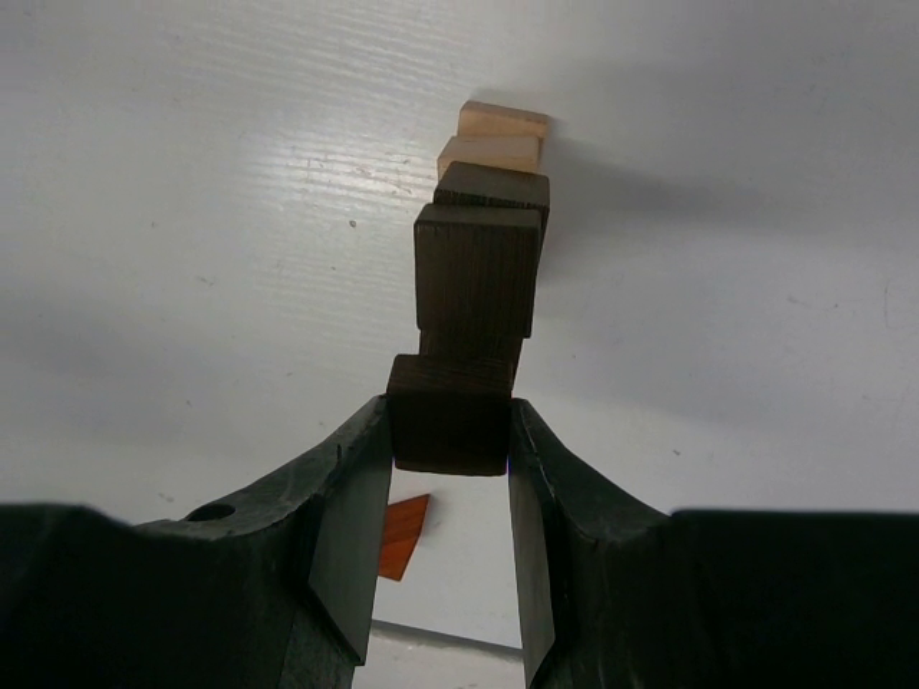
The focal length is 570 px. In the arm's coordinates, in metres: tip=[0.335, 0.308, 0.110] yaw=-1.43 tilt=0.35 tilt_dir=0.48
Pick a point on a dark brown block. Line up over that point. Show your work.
Dark brown block: at (450, 404)
Spot straight below the gripper: (450, 411)
Gap right in the picture ≈ 0.001 m
Gap up in the picture ≈ 0.008 m
Picture right, in the arm's axes = (cos(yaw), sin(yaw)) = (cos(-1.43), sin(-1.43)) = (0.140, -0.990)
Picture up, in the arm's axes = (-sin(yaw), cos(yaw)) = (0.990, 0.140)
Move = gap right * picture right + gap up * picture up = 0.001 * (0.140, -0.990) + 0.008 * (0.990, 0.140) = (0.008, 0.000) m
Goal = tip + move = (0.335, 0.308) + (0.008, 0.000) = (0.343, 0.308) m
Length of the move = sqrt(0.008^2 + 0.000^2) = 0.008 m
Lined up before the move (within 0.02 m)? 0.008 < 0.02, so yes
